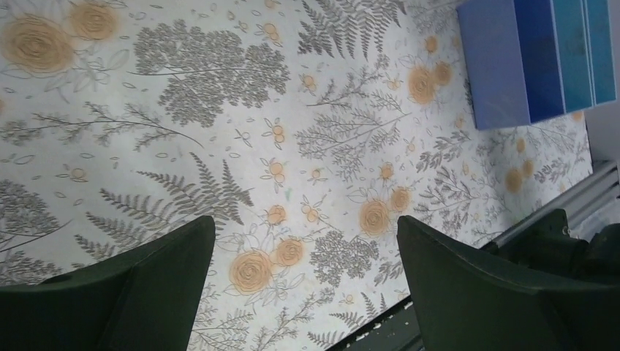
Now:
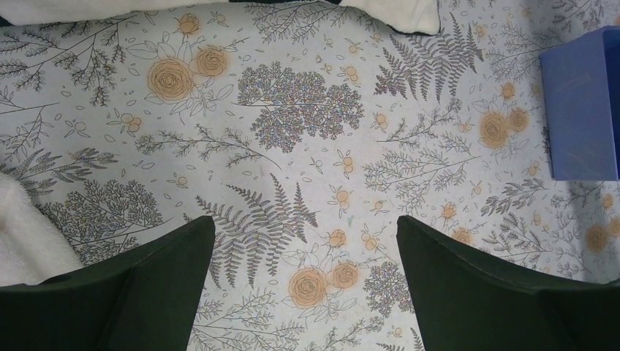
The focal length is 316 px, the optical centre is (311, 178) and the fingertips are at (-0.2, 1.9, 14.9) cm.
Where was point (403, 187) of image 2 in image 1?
[339, 152]
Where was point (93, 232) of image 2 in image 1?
out of view
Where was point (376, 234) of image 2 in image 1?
[317, 204]
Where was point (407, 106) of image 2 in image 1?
[335, 65]
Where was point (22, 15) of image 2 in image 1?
out of view
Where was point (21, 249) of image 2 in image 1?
out of view
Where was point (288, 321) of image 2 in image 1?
[234, 311]
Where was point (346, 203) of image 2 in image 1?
[281, 176]
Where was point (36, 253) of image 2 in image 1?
out of view
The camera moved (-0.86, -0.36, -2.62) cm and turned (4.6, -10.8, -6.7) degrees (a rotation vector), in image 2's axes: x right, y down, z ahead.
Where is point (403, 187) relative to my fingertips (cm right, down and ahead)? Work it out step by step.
Same point in image 1: (339, 152)
Lens distortion: small
Corrected for the turn = (339, 152) rotated by (-4.6, 10.8, 6.7) degrees = (402, 184)
Shift in y = 184 - 187 = -3 px, too small to triangulate
Estimated depth ≈ 34.7 cm
Right of the camera = (x - centre x) · depth / focal length = (403 - 311) · 34.7 / 316 = 10.1 cm
Down from the camera = (y - centre y) · depth / focal length = (187 - 178) · 34.7 / 316 = 1.0 cm
Offset = (right, down, depth) - fingertips = (10.1, 1.0, 34.7) - (-0.2, 1.9, 14.9) = (10.3, -0.9, 19.8) cm
Between the fingers? no
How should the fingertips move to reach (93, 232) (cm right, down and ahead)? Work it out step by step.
Same point in image 1: out of view, so can't triangulate
Estimated depth ≈ 26.7 cm
Right of the camera ≈ -18.7 cm
Down from the camera ≈ 4.6 cm
Offset = (right, down, depth) - fingertips = (-18.7, 4.6, 26.7) - (-0.2, 1.9, 14.9) = (-18.5, 2.7, 11.8) cm
Between the fingers? no
